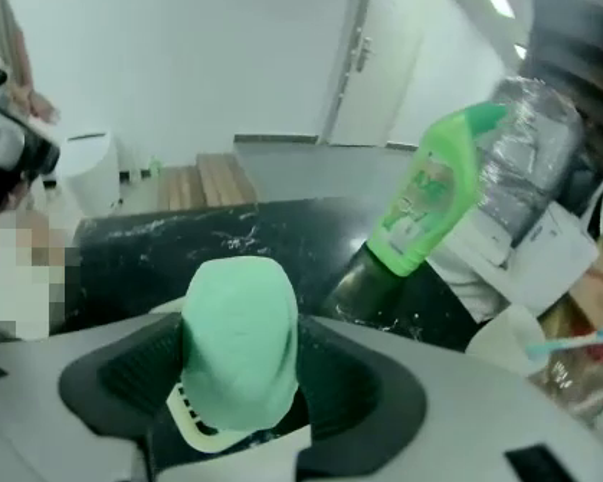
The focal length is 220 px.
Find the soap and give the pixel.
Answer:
(239, 337)

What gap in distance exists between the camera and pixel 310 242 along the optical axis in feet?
1.018

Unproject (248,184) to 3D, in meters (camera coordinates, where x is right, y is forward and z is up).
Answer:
(-0.387, 1.536, 0.417)

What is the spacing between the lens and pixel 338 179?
1978 mm

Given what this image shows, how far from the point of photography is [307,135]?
2117 millimetres

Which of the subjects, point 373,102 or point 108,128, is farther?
point 373,102

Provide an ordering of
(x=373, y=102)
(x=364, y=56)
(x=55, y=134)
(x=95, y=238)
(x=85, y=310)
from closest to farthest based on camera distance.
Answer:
(x=85, y=310)
(x=95, y=238)
(x=55, y=134)
(x=364, y=56)
(x=373, y=102)

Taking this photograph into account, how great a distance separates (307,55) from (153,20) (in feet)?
4.214

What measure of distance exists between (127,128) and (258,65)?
121.5 cm

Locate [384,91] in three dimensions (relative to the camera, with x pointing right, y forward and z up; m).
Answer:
(1.017, 2.105, 1.602)

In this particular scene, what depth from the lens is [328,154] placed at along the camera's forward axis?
223.4 centimetres

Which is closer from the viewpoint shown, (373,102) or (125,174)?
(125,174)

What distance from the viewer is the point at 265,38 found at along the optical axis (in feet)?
4.141

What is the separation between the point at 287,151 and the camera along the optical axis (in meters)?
2.025

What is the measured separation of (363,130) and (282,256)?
259.5cm

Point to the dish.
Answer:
[187, 419]

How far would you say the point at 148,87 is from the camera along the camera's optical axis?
43.14 inches

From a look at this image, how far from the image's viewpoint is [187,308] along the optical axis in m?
0.090

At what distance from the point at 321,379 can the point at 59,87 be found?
2136 millimetres
